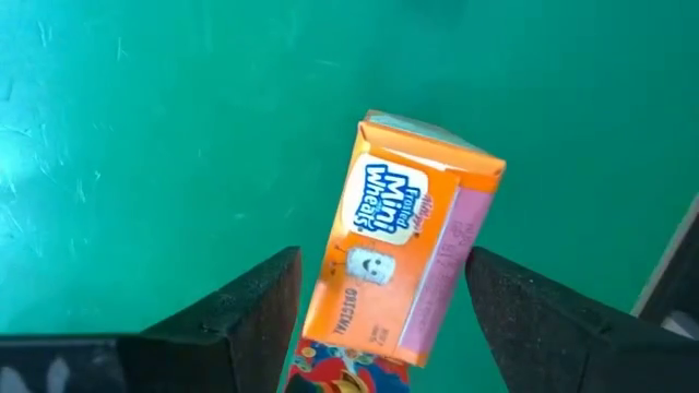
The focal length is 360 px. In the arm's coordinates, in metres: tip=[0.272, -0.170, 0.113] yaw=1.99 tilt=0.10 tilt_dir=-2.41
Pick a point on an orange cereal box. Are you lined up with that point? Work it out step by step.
Orange cereal box: pixel (404, 246)
Spot straight below the gripper: (385, 261)
Error right in the image ≈ 0.005 m
Error up in the image ≈ 0.009 m
Image right, in the arm's axes = (cos(yaw), sin(yaw)) = (cos(1.99), sin(1.99)) = (-0.407, 0.913)
Image up, in the arm's axes = (-sin(yaw), cos(yaw)) = (-0.913, -0.407)
Move = error right × image right + error up × image up = 0.005 × (-0.407, 0.913) + 0.009 × (-0.913, -0.407) = (-0.010, 0.001) m
Goal = tip + move = (0.272, -0.170) + (-0.010, 0.001) = (0.262, -0.169) m
Distance to move = √((-0.010)² + 0.001²) = 0.010 m
Lined up (within 0.02 m)? 0.010 < 0.02, so yes
